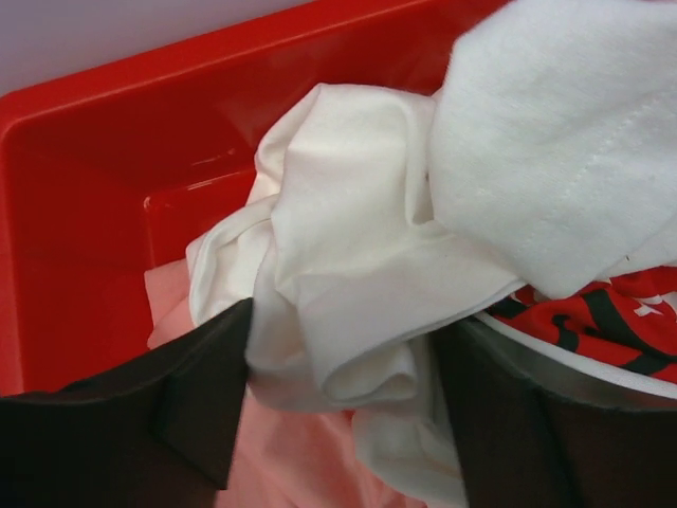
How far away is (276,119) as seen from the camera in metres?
0.178

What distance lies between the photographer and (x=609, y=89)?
3.26 inches

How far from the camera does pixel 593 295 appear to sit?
0.117 metres

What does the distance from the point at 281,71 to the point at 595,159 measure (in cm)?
11.0

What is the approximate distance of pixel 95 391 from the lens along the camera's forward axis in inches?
2.74

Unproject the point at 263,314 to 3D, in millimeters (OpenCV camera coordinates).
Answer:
(-26, 17, 131)

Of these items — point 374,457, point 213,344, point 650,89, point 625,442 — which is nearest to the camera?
point 625,442

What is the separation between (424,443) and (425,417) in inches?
0.45

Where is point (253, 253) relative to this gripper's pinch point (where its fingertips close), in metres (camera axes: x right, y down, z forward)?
(-0.035, -0.021, 0.014)

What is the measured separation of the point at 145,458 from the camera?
0.228 feet

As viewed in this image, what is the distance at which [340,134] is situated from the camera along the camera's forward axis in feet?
0.479

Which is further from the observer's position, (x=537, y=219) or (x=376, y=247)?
(x=376, y=247)

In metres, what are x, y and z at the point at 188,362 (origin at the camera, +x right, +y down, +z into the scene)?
(-0.034, 0.022, 0.089)

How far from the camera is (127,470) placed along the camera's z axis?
0.213ft

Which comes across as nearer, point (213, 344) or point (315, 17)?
point (213, 344)

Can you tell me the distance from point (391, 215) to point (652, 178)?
0.068m

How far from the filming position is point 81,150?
0.537 ft

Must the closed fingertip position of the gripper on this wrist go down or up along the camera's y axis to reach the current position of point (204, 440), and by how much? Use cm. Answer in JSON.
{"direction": "down", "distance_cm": 2.5}

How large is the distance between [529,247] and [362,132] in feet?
0.228

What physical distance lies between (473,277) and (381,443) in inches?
2.31

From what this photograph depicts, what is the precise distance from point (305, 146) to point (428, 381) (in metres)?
0.090

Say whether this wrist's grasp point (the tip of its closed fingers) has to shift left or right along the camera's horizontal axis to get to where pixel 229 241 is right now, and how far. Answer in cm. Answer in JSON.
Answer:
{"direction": "left", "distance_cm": 4.7}

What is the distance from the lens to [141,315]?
0.630 ft

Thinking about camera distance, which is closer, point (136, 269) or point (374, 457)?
point (374, 457)

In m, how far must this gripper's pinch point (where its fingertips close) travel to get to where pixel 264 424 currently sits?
0.066

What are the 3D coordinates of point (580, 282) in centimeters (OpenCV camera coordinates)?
(5.9, 0.5, 10.5)

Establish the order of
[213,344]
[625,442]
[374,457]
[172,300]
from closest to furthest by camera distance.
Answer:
[625,442] < [213,344] < [374,457] < [172,300]
